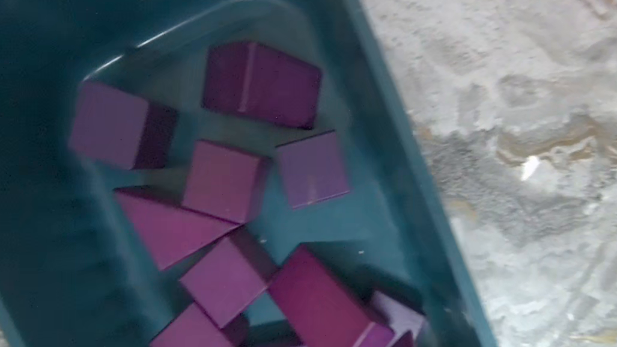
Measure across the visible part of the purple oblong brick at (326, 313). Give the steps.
Actual size ~ 3.0 cm
Edge pixels: (302, 340), (348, 290)
Size in the image = sqrt((348 - 302)**2 + (340 - 290)**2) = 68 px
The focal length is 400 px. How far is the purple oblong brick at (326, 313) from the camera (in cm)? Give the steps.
Depth = focal length * actual size / size in the image = 400 * 3.0 / 68 = 17.6 cm
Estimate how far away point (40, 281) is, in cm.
16.4
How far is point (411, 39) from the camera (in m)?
0.201
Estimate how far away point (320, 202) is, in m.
0.207
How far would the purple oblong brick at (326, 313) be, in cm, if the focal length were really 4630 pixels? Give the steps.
Depth = focal length * actual size / size in the image = 4630 * 3.0 / 68 = 204.3 cm
